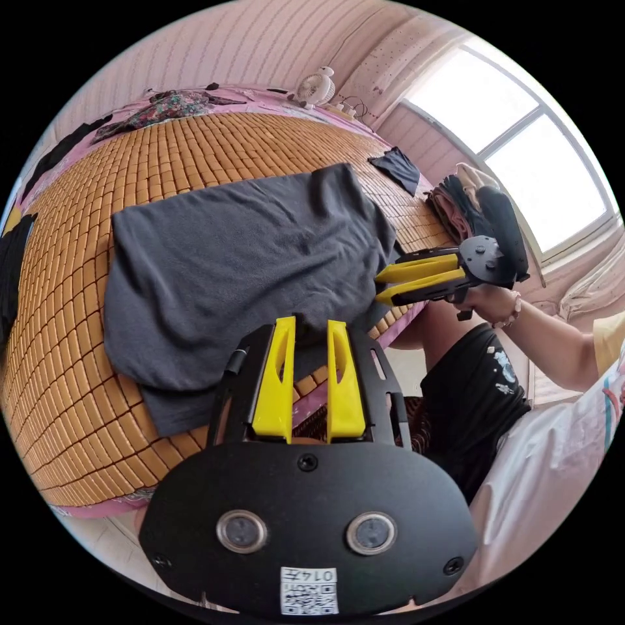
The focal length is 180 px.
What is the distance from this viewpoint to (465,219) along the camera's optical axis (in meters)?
0.513

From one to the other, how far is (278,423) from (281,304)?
190 mm

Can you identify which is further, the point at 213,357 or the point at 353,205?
the point at 353,205

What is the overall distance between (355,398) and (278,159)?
21.88 inches

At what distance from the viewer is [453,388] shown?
0.316 m

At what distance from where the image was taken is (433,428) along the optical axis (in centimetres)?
31.7

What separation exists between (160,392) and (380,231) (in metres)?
0.487

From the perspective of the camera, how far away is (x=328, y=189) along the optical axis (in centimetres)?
35.1

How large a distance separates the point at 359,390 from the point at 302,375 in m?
0.159

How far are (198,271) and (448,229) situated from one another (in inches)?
35.52

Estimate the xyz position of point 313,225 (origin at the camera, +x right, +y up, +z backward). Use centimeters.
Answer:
(-0.1, 17.0, -31.2)

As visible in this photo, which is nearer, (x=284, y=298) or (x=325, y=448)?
(x=325, y=448)

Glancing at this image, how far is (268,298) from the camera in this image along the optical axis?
9.31 inches

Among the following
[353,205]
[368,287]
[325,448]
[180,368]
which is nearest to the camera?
[325,448]

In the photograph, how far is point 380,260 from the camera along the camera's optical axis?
341 millimetres

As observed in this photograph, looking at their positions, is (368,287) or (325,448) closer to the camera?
(325,448)

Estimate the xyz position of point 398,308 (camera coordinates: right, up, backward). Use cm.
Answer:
(16.5, 1.8, -33.6)

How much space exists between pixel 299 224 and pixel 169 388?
0.313 metres

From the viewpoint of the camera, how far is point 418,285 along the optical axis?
0.195m

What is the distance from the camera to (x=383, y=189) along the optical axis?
0.518 metres

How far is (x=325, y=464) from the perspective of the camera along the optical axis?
4.5cm

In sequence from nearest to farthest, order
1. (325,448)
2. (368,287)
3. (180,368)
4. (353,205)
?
(325,448)
(180,368)
(368,287)
(353,205)

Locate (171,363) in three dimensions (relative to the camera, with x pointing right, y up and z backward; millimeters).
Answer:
(-160, -51, -165)
